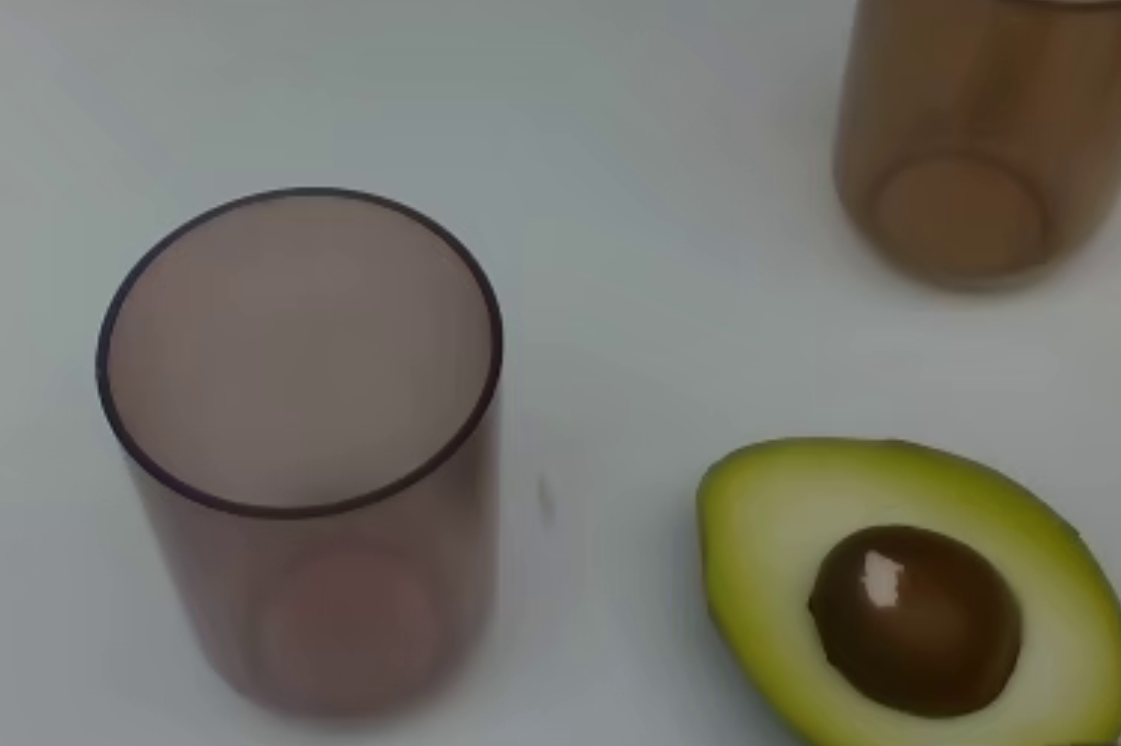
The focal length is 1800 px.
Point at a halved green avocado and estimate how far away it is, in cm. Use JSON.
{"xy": [792, 509], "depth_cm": 36.9}
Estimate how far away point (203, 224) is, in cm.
33.4
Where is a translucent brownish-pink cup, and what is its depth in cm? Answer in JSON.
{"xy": [298, 352], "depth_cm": 37.3}
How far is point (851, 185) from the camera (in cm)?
43.7
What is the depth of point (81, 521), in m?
0.416
